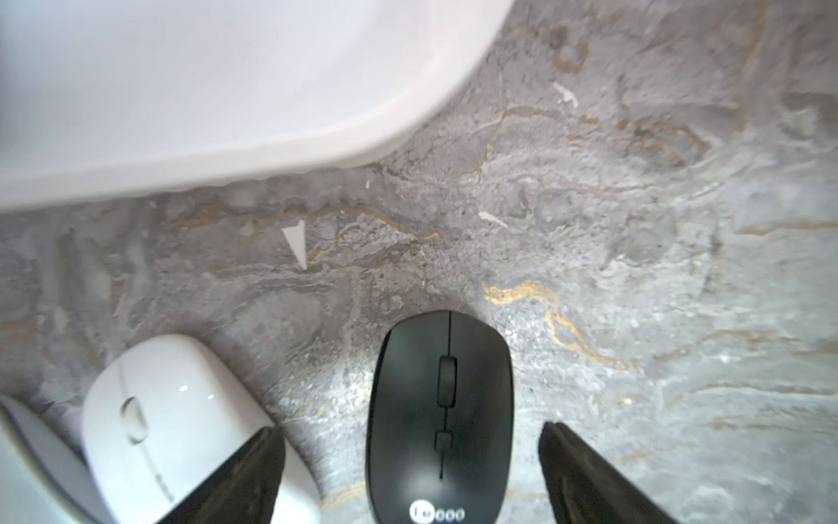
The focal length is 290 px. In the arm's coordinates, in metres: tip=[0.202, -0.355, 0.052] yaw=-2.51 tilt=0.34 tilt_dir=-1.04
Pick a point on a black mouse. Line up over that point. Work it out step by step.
Black mouse: pixel (441, 408)
Spot straight below the gripper: (410, 402)
Gap right in the image ≈ 0.012 m
Gap up in the image ≈ -0.002 m
Image right, in the arm's axes = (cos(yaw), sin(yaw)) = (cos(-2.51), sin(-2.51)) = (-0.807, -0.590)
Image up, in the arm's axes = (-sin(yaw), cos(yaw)) = (0.590, -0.807)
Move = gap right × image right + gap up × image up = 0.012 × (-0.807, -0.590) + (-0.002) × (0.590, -0.807) = (-0.011, -0.005) m
Target = tip + move = (0.202, -0.355) + (-0.011, -0.005) = (0.191, -0.360) m
Distance to move = √((-0.011)² + (-0.005)²) = 0.012 m
Already lined up (within 0.02 m)? 0.012 < 0.02, so yes
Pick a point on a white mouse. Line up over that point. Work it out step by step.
White mouse: pixel (172, 417)
Spot straight below the gripper: (410, 402)
Gap right in the image ≈ -0.093 m
Gap up in the image ≈ -0.007 m
Image right, in the arm's axes = (cos(yaw), sin(yaw)) = (cos(-2.51), sin(-2.51)) = (-0.807, -0.590)
Image up, in the arm's axes = (-sin(yaw), cos(yaw)) = (0.590, -0.807)
Move = gap right × image right + gap up × image up = -0.093 × (-0.807, -0.590) + (-0.007) × (0.590, -0.807) = (0.071, 0.061) m
Target = tip + move = (0.202, -0.355) + (0.071, 0.061) = (0.273, -0.294) m
Distance to move = √(0.071² + 0.061²) = 0.094 m
Already lined up (within 0.02 m)? 0.094 ≥ 0.02, so no
